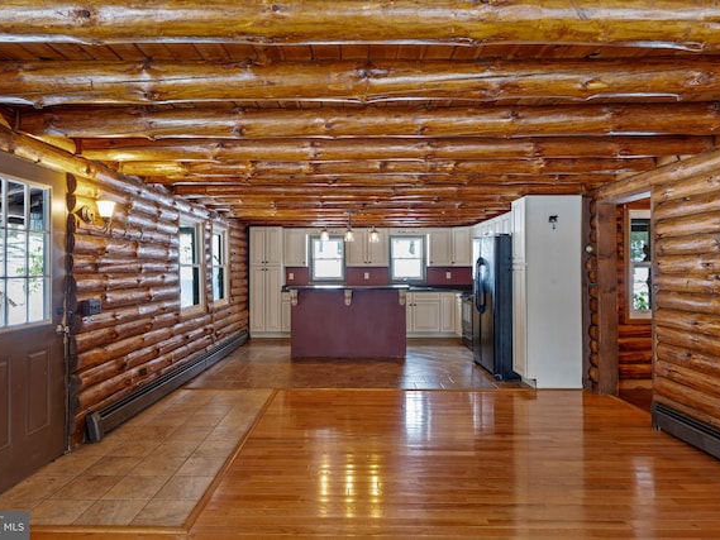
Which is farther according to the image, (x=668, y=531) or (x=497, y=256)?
(x=497, y=256)

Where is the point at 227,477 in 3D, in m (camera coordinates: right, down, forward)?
(-0.96, 1.50, 3.49)

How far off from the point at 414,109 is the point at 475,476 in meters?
2.68

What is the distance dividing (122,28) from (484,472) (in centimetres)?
355

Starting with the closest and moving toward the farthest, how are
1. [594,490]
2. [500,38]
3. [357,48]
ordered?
[500,38], [357,48], [594,490]

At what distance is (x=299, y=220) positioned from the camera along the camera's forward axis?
959cm

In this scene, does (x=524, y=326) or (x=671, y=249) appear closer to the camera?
(x=671, y=249)

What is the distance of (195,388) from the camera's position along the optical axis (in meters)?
6.05

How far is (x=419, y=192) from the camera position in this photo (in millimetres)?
6223

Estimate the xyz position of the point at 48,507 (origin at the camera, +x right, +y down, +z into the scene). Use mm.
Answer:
(-1963, 1500, 3011)

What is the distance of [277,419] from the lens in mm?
4819

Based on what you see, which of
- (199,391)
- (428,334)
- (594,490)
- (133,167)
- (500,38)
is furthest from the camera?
(428,334)

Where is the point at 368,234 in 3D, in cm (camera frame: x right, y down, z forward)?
(19, -77, 1052)

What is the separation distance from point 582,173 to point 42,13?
462 cm

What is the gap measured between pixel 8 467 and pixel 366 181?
4042 millimetres

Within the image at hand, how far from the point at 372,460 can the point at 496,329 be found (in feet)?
11.4

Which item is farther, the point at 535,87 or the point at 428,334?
the point at 428,334

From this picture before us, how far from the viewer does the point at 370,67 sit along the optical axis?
2.76 metres

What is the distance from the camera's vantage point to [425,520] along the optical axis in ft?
9.64

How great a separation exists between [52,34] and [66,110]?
156 centimetres

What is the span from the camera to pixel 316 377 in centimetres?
668

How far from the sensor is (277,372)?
7001mm

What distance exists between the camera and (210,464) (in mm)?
3698
